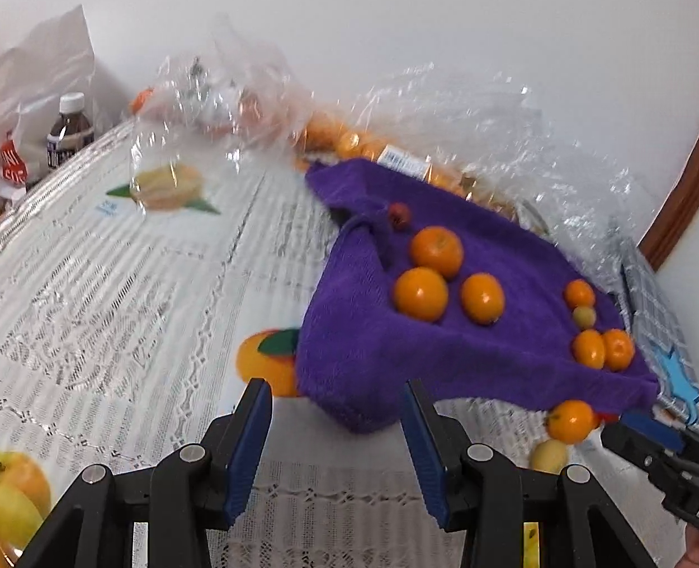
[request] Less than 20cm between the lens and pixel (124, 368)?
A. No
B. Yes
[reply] B. Yes
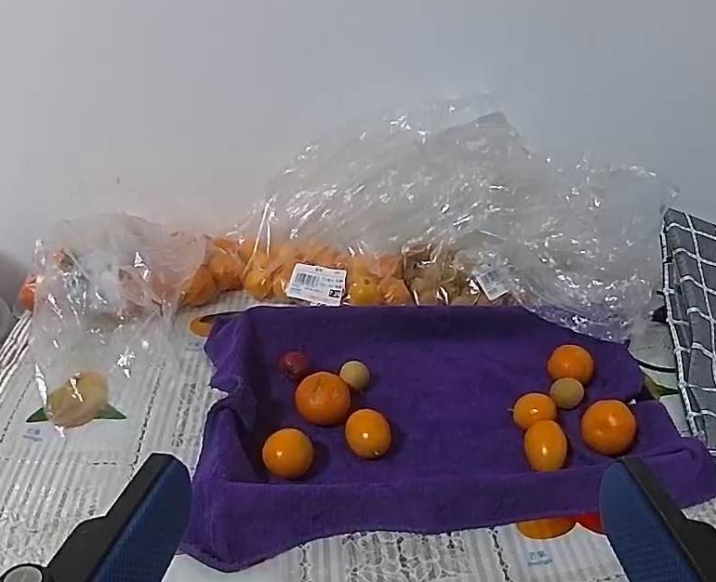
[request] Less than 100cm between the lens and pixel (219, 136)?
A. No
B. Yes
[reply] B. Yes
